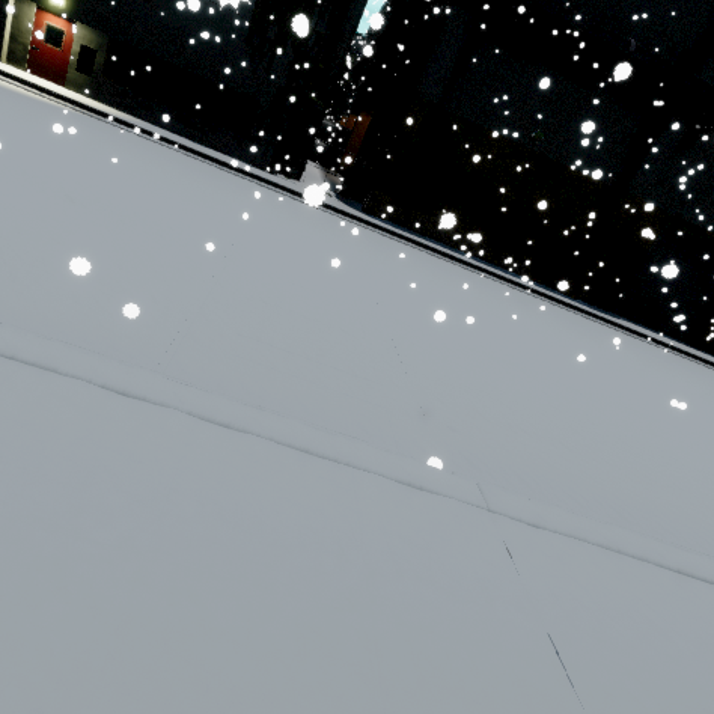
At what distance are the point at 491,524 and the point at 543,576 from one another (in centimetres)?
48

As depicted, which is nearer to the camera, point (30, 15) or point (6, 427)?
point (6, 427)

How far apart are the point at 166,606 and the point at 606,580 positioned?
3.39 metres

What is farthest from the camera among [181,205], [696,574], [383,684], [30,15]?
[30,15]

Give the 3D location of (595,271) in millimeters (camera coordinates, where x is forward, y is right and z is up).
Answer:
(22815, 10767, 3963)

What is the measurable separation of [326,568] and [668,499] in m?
5.89

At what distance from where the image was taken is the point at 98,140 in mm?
12346

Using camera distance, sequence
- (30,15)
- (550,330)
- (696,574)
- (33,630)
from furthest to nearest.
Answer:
1. (30,15)
2. (550,330)
3. (696,574)
4. (33,630)

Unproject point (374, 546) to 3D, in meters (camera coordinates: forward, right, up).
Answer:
(3.22, 0.10, -1.21)

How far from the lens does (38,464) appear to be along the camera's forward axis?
2563 mm

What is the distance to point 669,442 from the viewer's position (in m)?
9.44

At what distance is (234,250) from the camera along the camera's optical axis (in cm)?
859

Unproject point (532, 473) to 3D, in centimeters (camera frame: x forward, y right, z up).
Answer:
(580, 197, -131)

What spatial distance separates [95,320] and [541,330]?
12342 mm

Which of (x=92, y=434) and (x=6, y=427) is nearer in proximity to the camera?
(x=6, y=427)

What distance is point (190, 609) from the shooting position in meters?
2.30

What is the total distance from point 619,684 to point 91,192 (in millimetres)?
9416

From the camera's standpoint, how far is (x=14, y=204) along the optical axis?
6.18 m

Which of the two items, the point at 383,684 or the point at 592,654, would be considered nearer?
the point at 383,684

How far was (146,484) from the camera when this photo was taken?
2.79 m

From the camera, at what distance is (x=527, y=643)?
3096mm

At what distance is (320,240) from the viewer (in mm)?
12659

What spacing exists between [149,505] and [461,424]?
4.27 metres
